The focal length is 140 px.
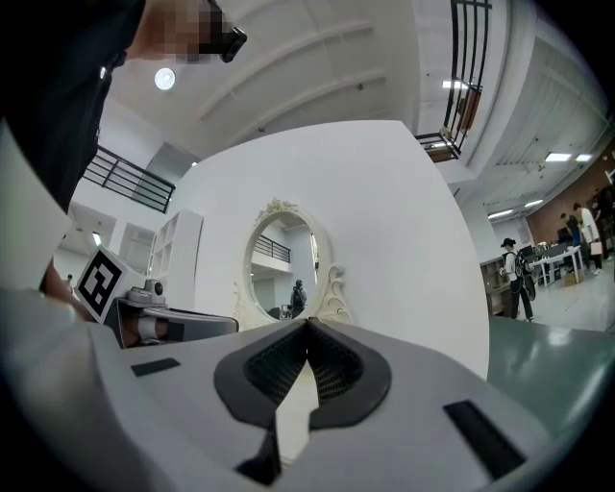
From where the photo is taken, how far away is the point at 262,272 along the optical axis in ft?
2.665

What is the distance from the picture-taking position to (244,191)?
3.512 ft

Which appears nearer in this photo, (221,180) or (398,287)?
(398,287)

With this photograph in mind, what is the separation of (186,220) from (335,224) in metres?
1.354

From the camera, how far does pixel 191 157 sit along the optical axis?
10.899ft

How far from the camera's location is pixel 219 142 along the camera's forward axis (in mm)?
3628

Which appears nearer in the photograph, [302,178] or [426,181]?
[426,181]

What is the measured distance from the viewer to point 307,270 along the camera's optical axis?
0.696 m

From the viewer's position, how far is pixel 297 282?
2.332 ft

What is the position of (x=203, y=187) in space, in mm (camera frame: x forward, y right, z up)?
(1547, -1330, 750)

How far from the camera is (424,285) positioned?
1.478ft

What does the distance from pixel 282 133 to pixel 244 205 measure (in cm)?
78.1

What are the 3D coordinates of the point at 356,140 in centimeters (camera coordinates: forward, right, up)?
(75.8, 30.5, 65.6)

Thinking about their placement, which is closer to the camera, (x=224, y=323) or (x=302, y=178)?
(x=224, y=323)

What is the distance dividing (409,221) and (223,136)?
5433 mm

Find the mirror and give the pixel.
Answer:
(283, 262)

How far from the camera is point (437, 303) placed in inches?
16.20

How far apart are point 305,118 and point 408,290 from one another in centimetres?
504.6
